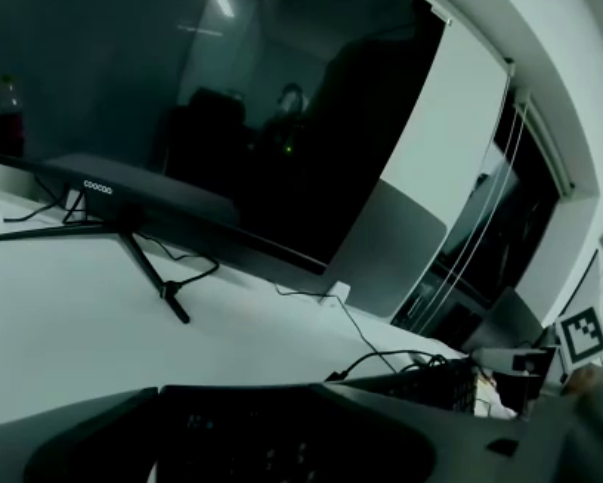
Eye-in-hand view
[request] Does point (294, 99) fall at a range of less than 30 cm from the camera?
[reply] Yes
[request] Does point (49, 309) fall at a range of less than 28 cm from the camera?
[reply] Yes
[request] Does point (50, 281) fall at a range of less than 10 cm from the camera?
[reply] No
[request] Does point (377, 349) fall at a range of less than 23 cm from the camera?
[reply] No
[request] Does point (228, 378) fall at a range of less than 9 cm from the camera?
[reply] No
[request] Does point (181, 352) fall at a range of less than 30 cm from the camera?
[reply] Yes
